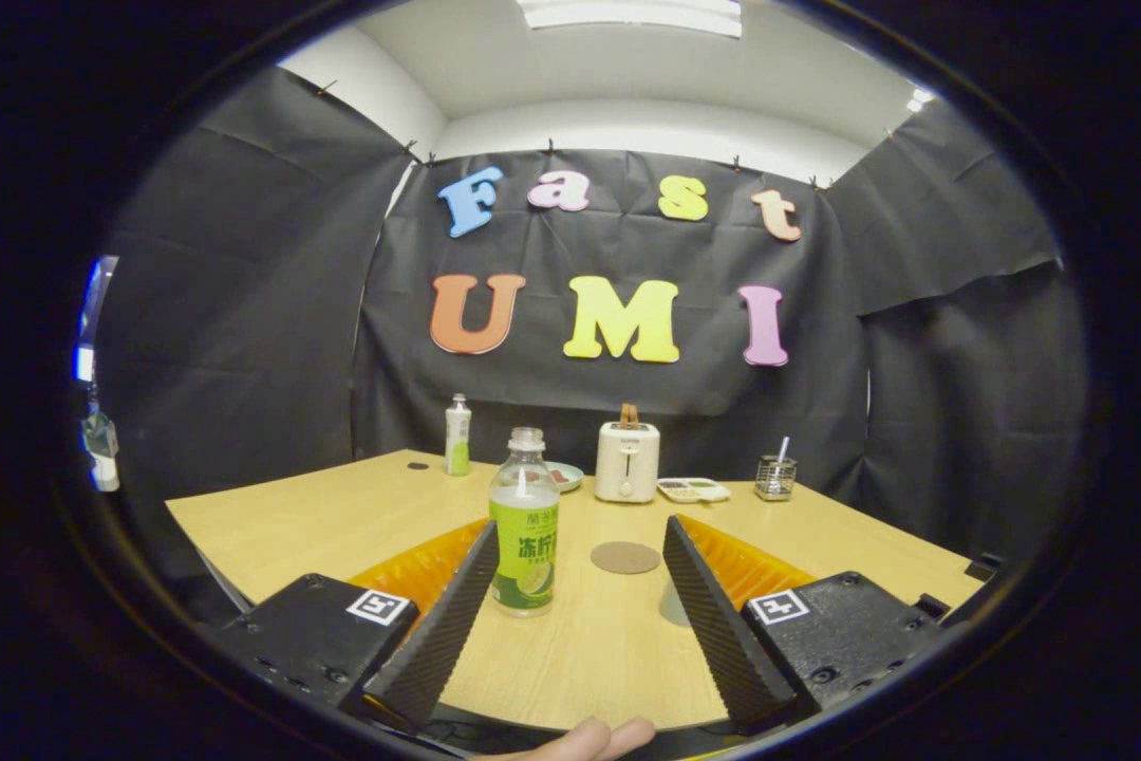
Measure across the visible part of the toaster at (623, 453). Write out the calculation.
Physical size ≈ 12.3 cm
Opposite edges: (597, 451), (658, 456)
Size in pixels = √((658 − 597)² + (456 − 451)²) = 61 px
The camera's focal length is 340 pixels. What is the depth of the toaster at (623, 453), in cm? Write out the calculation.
Distance = focal length × physical size / size in pixels = 340 × 12.3 / 61 = 68.6 cm
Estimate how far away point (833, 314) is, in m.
0.951
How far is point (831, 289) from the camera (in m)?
0.958
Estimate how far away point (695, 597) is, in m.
0.091
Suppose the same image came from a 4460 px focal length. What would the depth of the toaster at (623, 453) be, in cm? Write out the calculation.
Distance = focal length × physical size / size in pixels = 4460 × 12.3 / 61 = 899.3 cm
